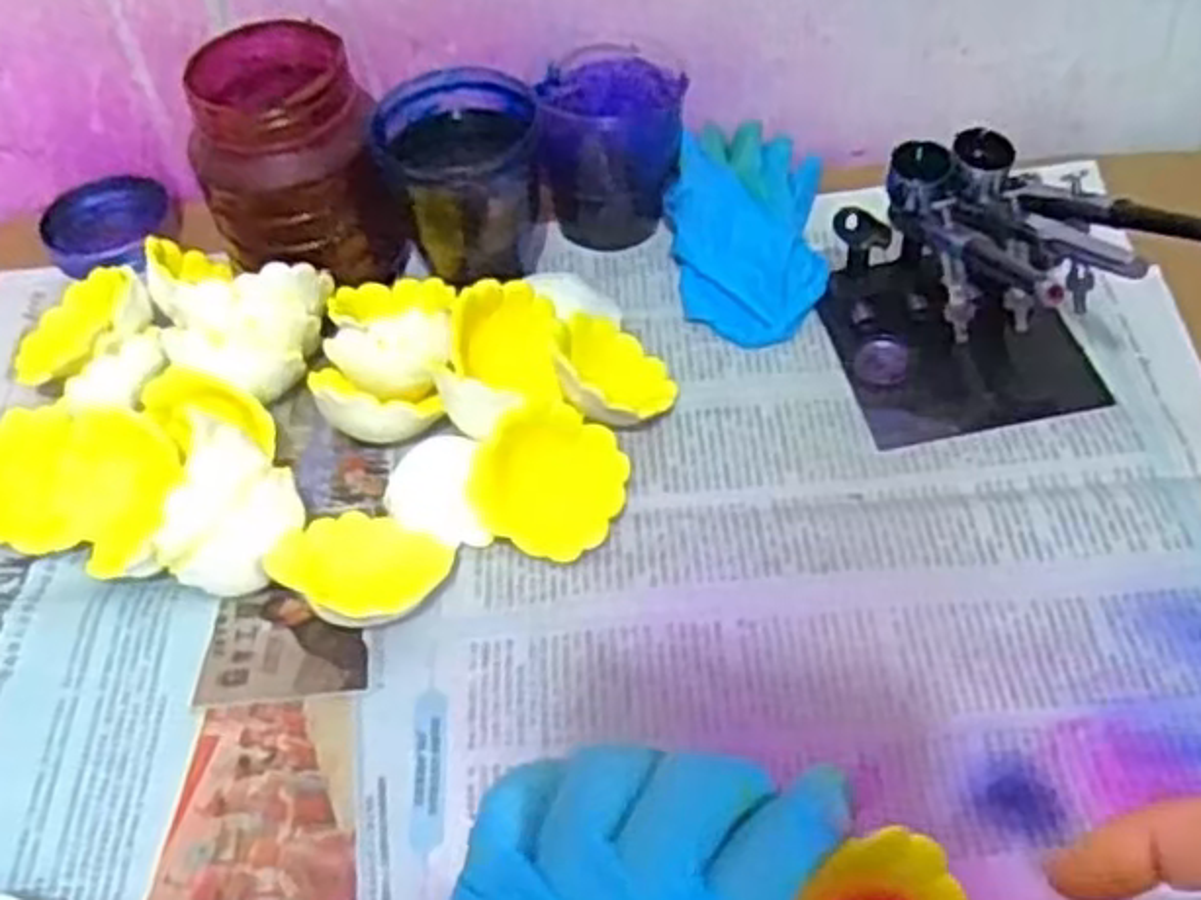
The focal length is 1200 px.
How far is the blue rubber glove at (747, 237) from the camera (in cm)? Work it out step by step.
Edges: (749, 124), (749, 348)
True span: about 10.4 cm
Span in pixels = 348 - 124 = 224 px
Distance from the camera = focal length * true span / span in pixels = 1200 * 10.4 / 224 = 55.7 cm
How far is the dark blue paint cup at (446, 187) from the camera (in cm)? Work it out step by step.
Edges: (455, 66), (455, 285)
True span: about 9.9 cm
Span in pixels = 285 - 66 = 219 px
Distance from the camera = focal length * true span / span in pixels = 1200 * 9.9 / 219 = 54.2 cm
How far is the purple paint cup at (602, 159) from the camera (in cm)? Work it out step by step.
Edges: (611, 42), (611, 251)
True span: about 10.0 cm
Span in pixels = 251 - 42 = 209 px
Distance from the camera = focal length * true span / span in pixels = 1200 * 10.0 / 209 = 57.4 cm
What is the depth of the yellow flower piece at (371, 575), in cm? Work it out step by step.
Edges: (263, 563), (455, 563)
True span: about 7.1 cm
Span in pixels = 455 - 263 = 192 px
Distance from the camera = focal length * true span / span in pixels = 1200 * 7.1 / 192 = 44.4 cm
